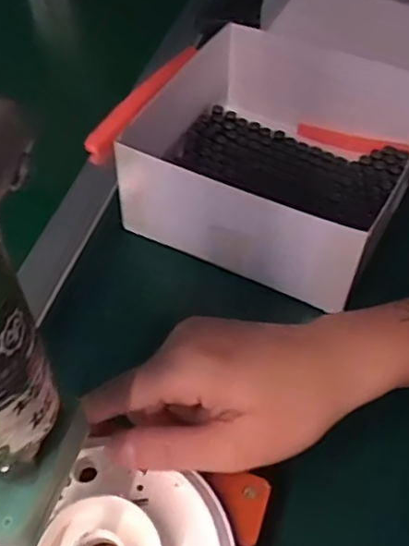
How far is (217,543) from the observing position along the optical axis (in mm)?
288

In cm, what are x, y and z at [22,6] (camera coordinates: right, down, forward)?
(-41.3, -60.5, 135.5)

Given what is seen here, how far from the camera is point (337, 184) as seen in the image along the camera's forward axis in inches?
21.09

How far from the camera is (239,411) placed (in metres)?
0.287

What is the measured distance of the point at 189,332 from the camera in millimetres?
298

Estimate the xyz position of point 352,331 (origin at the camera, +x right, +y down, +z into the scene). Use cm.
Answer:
(8.0, 3.2, 32.8)

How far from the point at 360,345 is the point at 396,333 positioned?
2.4 cm

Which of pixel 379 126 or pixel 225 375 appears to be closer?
pixel 225 375

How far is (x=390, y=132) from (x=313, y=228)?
21.6 centimetres

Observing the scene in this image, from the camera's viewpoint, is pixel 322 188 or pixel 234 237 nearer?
pixel 234 237

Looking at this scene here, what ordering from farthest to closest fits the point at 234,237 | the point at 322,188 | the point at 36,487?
the point at 322,188
the point at 234,237
the point at 36,487

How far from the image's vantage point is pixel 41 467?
22.1 cm

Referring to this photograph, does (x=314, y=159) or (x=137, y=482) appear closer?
(x=137, y=482)

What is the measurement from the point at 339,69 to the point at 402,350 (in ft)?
1.014

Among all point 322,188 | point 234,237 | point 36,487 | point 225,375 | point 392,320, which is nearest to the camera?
point 36,487

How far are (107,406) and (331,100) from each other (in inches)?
15.36

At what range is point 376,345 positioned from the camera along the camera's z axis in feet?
1.059

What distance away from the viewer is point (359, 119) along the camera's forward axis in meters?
0.574

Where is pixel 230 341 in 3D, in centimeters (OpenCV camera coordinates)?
(1.3, 3.4, 29.5)

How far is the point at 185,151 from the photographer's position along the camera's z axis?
1.796 feet

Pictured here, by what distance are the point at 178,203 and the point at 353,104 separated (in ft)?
0.706

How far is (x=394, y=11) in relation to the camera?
0.712 m

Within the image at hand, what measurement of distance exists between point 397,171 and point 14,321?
18.35 inches
